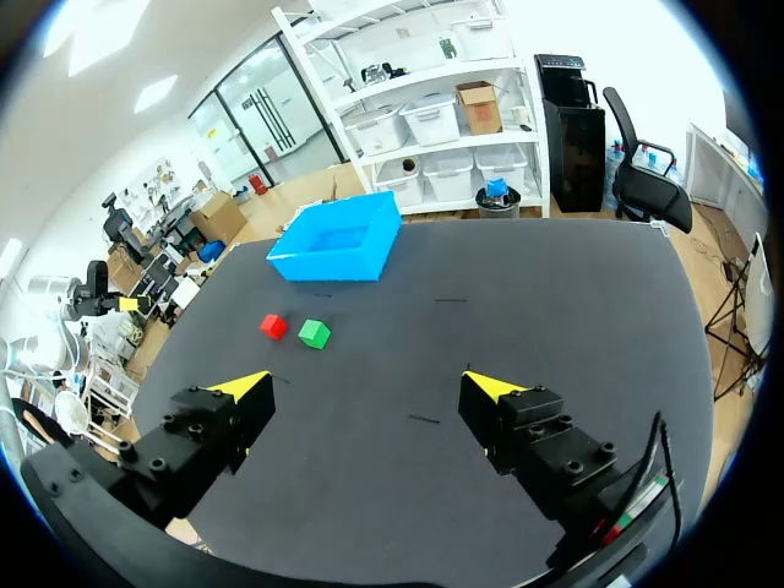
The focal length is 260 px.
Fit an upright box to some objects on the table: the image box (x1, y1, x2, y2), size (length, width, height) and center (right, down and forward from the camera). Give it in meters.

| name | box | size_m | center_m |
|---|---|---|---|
| green cube | [299, 320, 331, 349] | [0.033, 0.032, 0.028] | [-0.110, 0.063, 0.363] |

